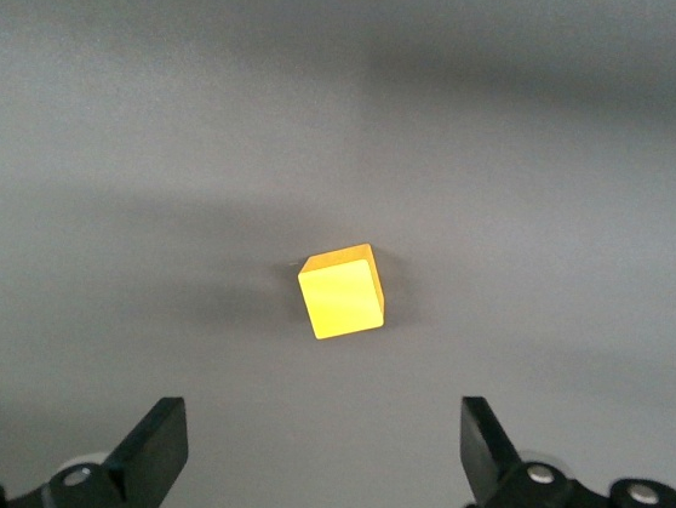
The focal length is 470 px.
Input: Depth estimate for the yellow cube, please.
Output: Depth: 12.5 inches.
